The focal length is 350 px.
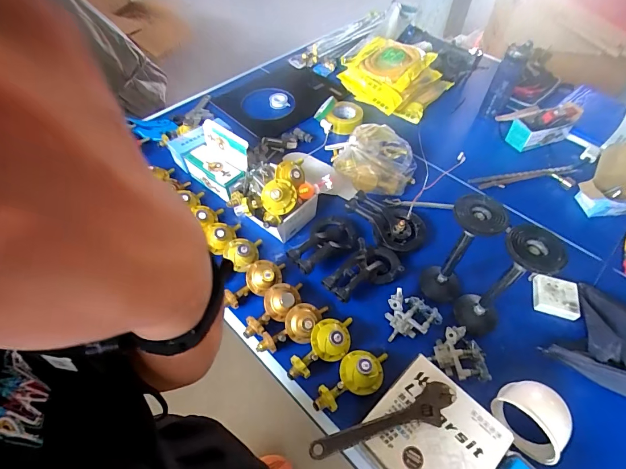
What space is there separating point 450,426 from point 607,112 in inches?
58.51

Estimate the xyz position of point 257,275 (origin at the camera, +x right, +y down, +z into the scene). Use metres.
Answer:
(-0.129, 0.096, 0.805)

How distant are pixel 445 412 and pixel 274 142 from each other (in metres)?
0.914

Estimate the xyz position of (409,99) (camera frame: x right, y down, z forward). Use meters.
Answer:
(0.356, -0.497, 1.279)

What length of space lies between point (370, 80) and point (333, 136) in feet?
0.918

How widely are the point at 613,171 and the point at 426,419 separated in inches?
36.72

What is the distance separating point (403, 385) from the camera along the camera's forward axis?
590 millimetres

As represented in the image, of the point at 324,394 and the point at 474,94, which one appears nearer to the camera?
the point at 324,394

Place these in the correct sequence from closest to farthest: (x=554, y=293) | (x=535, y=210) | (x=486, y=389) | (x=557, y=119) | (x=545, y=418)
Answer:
1. (x=545, y=418)
2. (x=486, y=389)
3. (x=554, y=293)
4. (x=535, y=210)
5. (x=557, y=119)

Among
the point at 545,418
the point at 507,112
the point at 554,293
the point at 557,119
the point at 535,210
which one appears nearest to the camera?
the point at 545,418

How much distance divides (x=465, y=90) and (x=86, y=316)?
1.639 meters

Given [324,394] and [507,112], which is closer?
[324,394]

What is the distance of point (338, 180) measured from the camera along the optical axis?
101.4 cm

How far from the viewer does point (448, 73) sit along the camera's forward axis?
1379 millimetres

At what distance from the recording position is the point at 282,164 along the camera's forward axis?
92.0 cm

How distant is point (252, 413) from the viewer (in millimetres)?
1368

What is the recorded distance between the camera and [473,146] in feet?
4.213

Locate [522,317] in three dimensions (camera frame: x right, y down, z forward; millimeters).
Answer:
(479, 189, 792)

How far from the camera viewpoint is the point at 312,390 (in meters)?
0.683

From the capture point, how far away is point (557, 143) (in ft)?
3.852

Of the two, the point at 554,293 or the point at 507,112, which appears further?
the point at 507,112

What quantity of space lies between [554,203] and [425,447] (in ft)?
2.771

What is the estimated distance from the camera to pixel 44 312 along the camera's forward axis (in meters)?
0.095
